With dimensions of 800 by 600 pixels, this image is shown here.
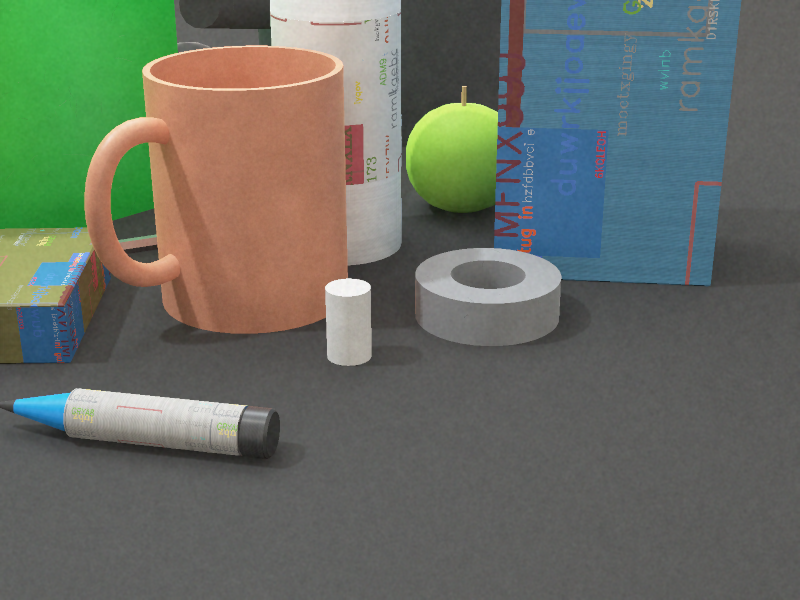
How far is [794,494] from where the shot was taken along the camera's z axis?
0.396 metres

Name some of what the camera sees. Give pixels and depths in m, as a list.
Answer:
- cap [348, 322]: 0.474 m
- mug [235, 186]: 0.483 m

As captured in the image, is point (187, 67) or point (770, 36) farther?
point (770, 36)

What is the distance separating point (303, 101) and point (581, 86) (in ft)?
0.410

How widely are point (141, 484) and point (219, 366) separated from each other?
88mm

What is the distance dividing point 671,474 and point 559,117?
18.6 centimetres

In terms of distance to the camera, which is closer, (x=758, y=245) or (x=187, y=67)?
(x=187, y=67)

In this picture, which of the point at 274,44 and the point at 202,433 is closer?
the point at 202,433

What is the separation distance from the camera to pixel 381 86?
55.3 centimetres

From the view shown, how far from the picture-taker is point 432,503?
0.392 metres

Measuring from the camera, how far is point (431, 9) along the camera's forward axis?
72.7 cm

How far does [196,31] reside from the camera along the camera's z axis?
1.094 m

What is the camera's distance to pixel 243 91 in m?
0.468

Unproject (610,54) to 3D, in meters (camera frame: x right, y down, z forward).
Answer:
(0.089, -0.104, 0.517)

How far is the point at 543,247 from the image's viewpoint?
1.822 ft

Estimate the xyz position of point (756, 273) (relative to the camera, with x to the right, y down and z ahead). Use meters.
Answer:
(0.167, -0.012, 0.568)

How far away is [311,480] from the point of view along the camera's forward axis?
1.327 ft
